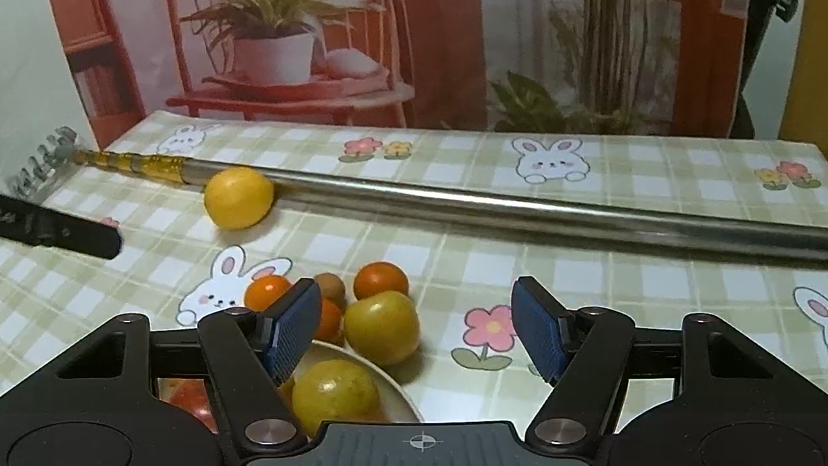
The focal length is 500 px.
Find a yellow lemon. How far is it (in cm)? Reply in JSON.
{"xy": [240, 197], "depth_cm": 40.6}
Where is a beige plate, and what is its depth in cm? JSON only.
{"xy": [397, 397], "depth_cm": 24.8}
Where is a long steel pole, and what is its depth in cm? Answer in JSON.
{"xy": [572, 212], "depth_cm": 36.2}
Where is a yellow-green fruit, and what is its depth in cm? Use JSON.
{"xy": [336, 395], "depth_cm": 23.3}
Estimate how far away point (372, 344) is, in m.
0.277
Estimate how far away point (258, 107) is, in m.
0.817
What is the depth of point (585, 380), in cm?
7.1
